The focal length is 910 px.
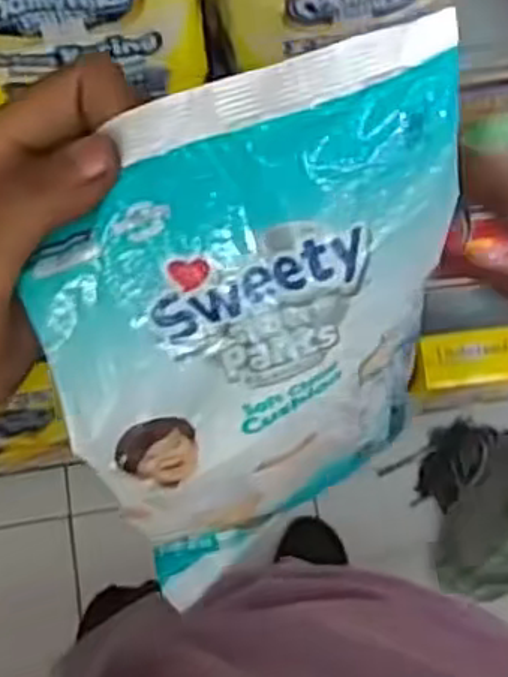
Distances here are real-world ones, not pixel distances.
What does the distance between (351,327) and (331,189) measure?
4.5 centimetres

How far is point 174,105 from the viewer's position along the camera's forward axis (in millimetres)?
238

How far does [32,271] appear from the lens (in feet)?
0.798

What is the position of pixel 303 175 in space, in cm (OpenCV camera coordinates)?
(1.3, -4.4, 24.4)

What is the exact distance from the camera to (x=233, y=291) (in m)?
0.254

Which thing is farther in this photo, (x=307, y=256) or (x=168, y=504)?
(x=168, y=504)

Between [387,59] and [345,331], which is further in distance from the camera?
[345,331]

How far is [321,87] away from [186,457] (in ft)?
0.379

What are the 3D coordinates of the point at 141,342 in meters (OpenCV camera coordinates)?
(-0.031, 0.001, 0.254)

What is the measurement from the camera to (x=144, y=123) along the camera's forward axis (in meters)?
0.238

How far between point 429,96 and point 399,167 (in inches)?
0.81

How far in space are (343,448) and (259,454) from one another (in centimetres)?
5.7

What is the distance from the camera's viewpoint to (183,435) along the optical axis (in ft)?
0.883

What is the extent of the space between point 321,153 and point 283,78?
22 mm

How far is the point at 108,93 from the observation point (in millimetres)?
243

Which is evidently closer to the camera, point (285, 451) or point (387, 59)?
point (387, 59)

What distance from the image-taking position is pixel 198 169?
242 millimetres

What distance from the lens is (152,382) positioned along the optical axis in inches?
10.23

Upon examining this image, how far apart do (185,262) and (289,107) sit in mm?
51

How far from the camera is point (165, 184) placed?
9.53 inches

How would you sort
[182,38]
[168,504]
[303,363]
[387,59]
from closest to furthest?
1. [387,59]
2. [303,363]
3. [168,504]
4. [182,38]

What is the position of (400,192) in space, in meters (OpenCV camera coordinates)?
(0.041, -0.041, 0.253)

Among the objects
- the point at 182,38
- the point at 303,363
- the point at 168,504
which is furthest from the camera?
the point at 182,38
